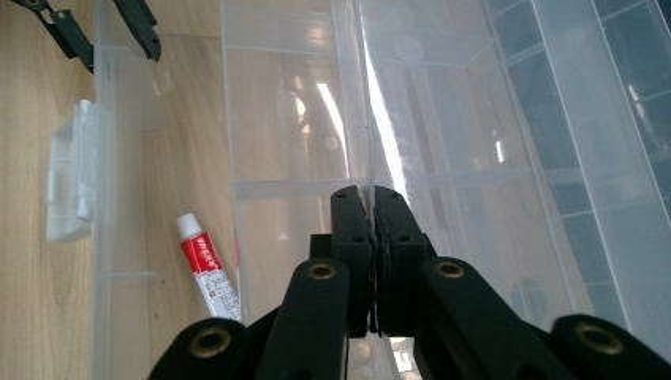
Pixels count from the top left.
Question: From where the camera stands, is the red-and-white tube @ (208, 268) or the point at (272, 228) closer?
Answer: The red-and-white tube @ (208, 268)

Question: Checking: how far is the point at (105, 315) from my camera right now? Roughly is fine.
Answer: 6 in

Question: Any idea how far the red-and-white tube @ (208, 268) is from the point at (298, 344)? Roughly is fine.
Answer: 8 in

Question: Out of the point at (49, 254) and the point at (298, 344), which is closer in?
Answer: The point at (298, 344)

